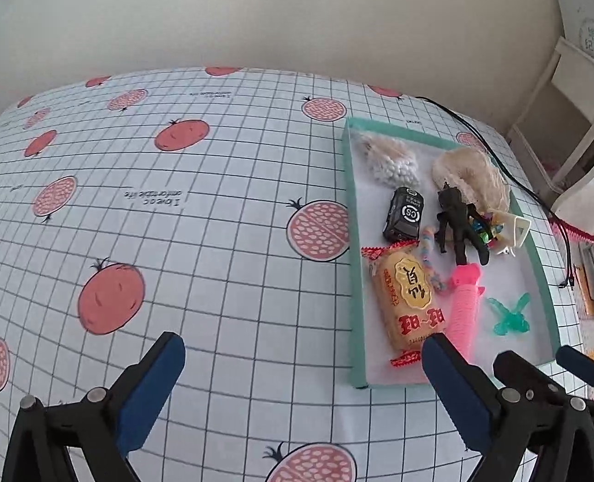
I'm wondering how far point 396,277 is from point 195,233. (in centimeters) Round it.
Approx. 16 cm.

distance from camera to point 331,84? (in centimeters) Round it.
Approx. 40 cm.

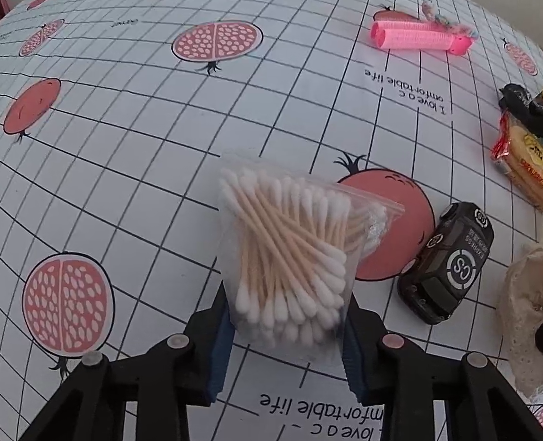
I'm wondering how far point 462,154 is from point 424,147. (in centimeters) Round it.
Approx. 3 cm.

distance from camera to point 202,143? (in centimeters) Round it.
Approx. 15 cm.

